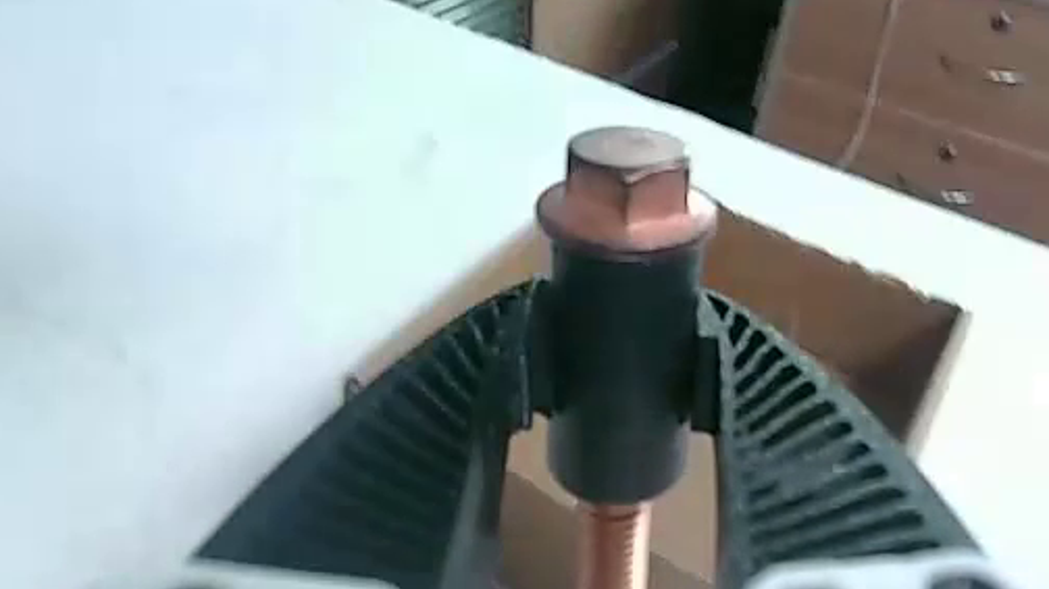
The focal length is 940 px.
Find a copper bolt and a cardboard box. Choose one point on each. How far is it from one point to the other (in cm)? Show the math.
Copper bolt: pixel (617, 531), depth ≈ 14.1 cm
Cardboard box: pixel (885, 338), depth ≈ 36.0 cm
Gap across the image ≈ 9.5 cm
Depth gap = 36.0 - 14.1 = 21.9 cm
Straight-line distance = sqrt(gap across the image^2 + depth gap^2) = sqrt(9.5^2 + 21.9^2) = 23.9 cm
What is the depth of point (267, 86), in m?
0.500
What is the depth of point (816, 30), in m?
1.208
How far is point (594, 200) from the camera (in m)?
0.120
